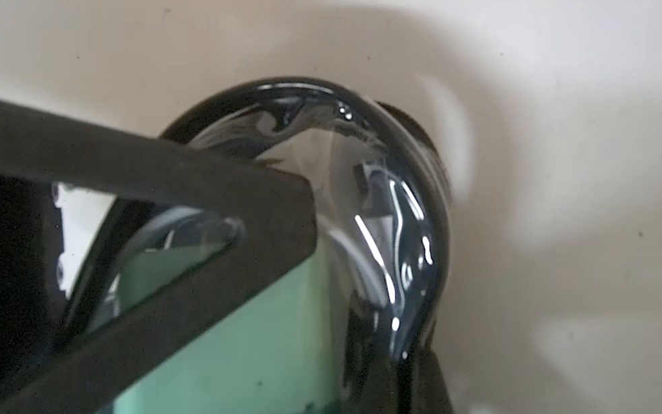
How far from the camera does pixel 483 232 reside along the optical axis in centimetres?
10.8

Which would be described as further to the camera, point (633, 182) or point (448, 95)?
point (448, 95)

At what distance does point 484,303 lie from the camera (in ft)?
0.358

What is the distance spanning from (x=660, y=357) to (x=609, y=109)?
0.048m

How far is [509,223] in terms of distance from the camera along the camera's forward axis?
0.104m

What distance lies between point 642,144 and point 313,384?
83mm

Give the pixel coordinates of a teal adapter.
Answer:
(225, 358)

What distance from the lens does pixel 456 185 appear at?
0.361ft

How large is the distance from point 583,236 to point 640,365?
0.026 m

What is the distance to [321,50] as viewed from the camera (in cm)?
12.9

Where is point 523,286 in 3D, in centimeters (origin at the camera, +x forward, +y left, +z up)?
(10.3, -4.5, -1.7)

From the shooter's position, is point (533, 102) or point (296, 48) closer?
point (533, 102)

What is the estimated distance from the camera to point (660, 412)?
0.090m

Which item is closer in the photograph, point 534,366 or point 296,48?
point 534,366

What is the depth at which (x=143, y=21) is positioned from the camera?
17.6 centimetres

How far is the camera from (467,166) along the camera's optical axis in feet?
0.354

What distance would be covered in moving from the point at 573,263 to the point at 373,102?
6.0 cm

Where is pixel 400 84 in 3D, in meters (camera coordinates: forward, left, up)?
(0.116, -0.019, 0.031)
